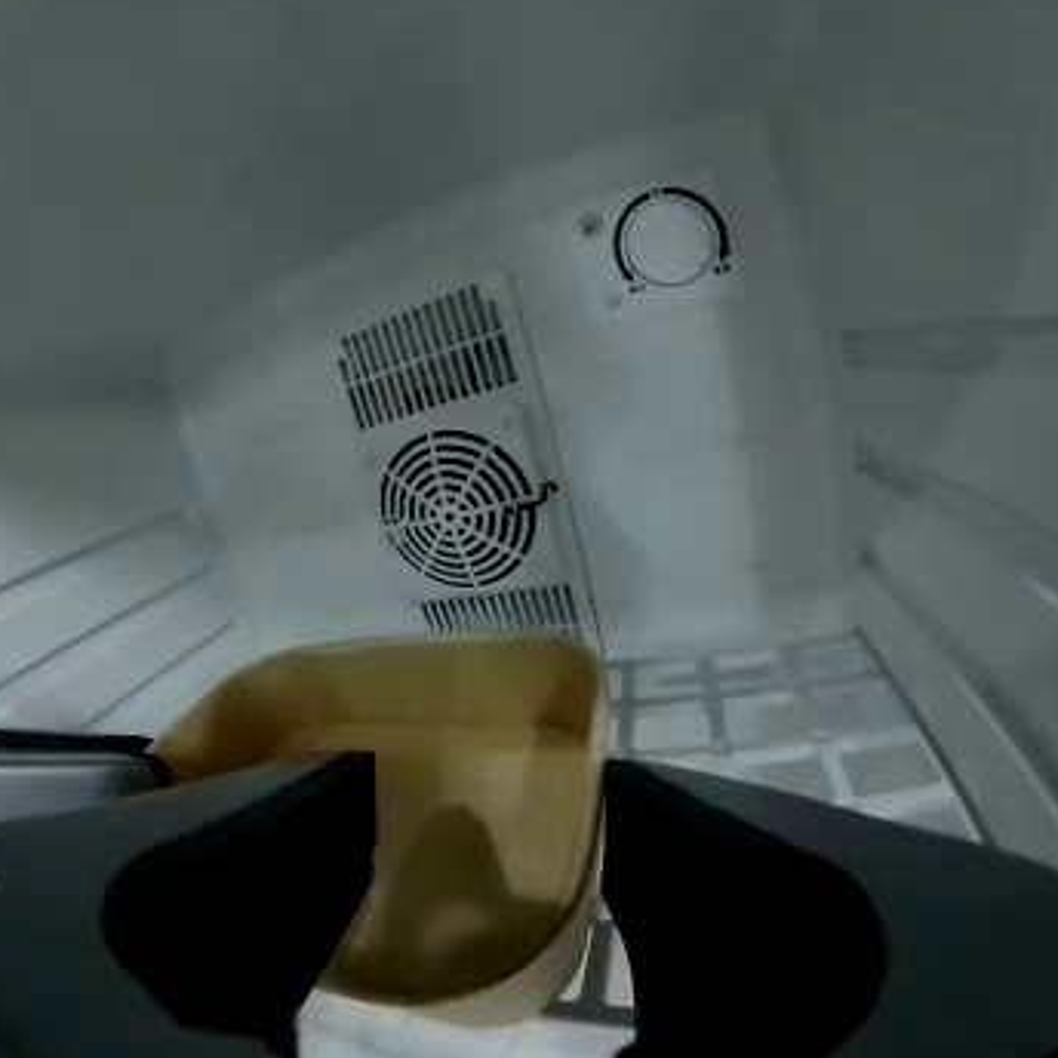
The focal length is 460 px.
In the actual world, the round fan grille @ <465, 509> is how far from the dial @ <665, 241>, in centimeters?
14.5 cm.

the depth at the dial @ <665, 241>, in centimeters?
16.2 cm.

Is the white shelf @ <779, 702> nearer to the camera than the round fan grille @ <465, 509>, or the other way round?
The white shelf.

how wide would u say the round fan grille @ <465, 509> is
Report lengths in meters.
0.081 m.

